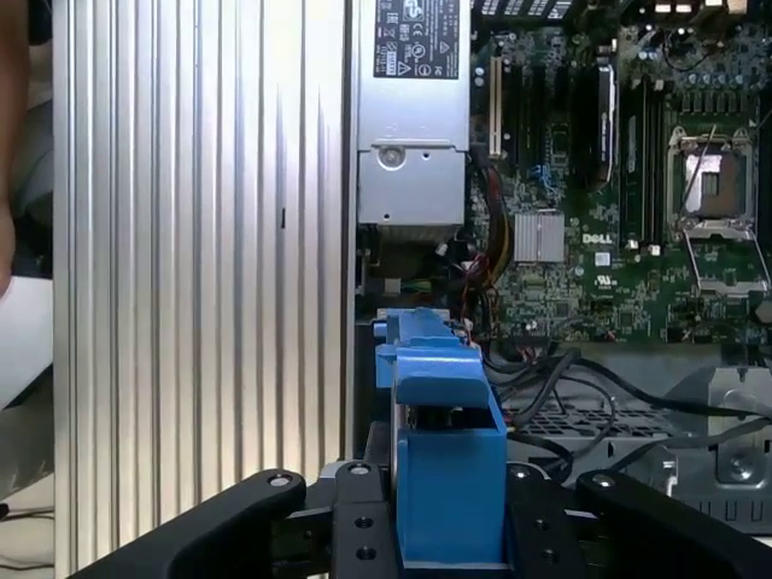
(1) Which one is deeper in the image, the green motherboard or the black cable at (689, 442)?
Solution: The green motherboard
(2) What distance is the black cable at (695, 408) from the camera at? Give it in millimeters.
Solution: 354 mm
